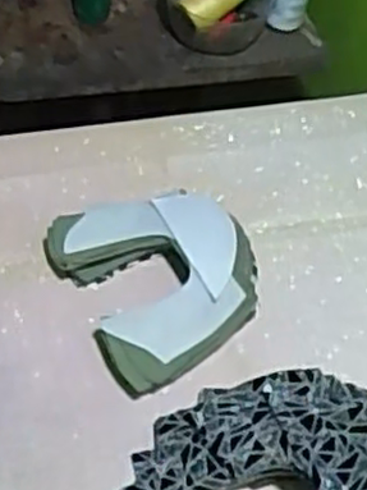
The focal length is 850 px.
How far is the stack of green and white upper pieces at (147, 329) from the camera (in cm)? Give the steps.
Opposite edges: (59, 215), (158, 389)
Real span ≈ 16.7 cm
Apparent span = sqrt((158 - 59)^2 + (389 - 215)^2) = 200 px
Depth = focal length * real span / apparent span = 850 * 16.7 / 200 = 71.0 cm
